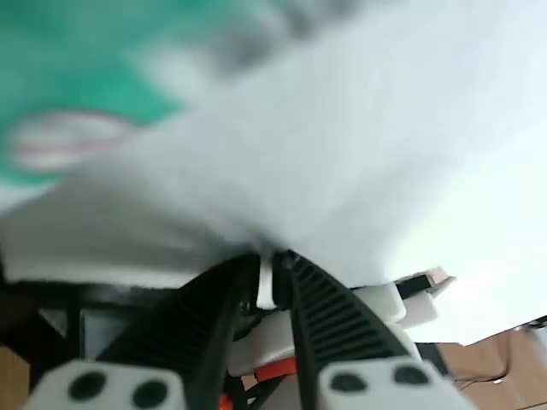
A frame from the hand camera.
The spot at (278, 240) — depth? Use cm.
~13.9 cm
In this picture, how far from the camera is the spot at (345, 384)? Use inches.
~3.0 in
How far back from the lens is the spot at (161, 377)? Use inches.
~3.0 in
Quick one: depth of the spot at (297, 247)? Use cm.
~14.7 cm
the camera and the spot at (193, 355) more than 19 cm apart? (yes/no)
no
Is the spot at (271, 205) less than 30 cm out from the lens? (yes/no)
yes
